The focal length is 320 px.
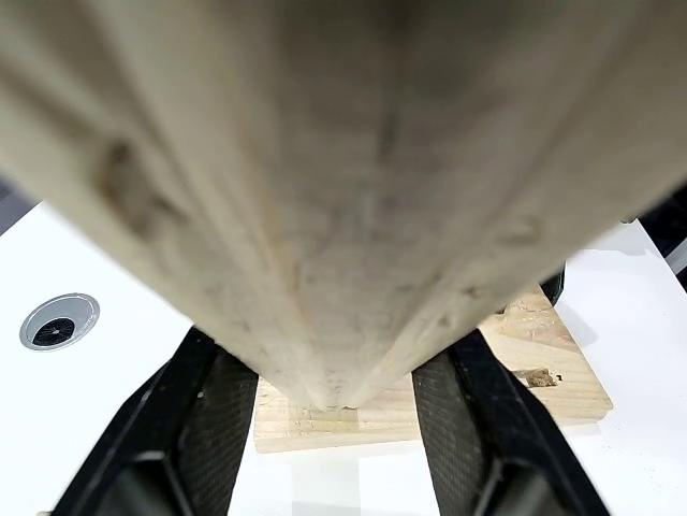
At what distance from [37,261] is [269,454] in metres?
0.275

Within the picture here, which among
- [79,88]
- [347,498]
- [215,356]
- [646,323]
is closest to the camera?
[79,88]

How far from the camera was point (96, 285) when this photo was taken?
0.281 m

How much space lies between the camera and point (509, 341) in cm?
22.0

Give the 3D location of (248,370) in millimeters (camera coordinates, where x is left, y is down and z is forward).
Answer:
(22, 21, 77)

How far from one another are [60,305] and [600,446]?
0.422 m

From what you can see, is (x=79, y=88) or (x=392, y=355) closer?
(x=79, y=88)

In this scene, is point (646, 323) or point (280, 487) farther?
point (646, 323)

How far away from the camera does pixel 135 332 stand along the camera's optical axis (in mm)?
257

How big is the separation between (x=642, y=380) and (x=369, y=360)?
31.2 cm

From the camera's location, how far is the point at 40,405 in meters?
0.217

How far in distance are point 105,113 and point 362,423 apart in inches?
7.67

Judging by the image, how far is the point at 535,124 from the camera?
0.032 m

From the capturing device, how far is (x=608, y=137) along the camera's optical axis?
34mm

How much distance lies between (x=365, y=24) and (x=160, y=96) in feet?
0.064

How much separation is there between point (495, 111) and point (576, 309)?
1.121 ft

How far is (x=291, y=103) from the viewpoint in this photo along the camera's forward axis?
1.20 inches

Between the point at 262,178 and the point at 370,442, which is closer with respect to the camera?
the point at 262,178

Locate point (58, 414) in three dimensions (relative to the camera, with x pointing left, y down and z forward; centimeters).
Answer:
(19.0, 8.8, 21.5)

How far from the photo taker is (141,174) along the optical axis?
1.38 inches

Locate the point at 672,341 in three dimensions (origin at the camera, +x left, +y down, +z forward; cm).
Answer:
(-29.6, 5.4, 29.1)

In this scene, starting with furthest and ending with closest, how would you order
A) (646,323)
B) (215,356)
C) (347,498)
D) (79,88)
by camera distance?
(646,323)
(347,498)
(215,356)
(79,88)

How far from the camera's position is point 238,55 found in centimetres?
2.8
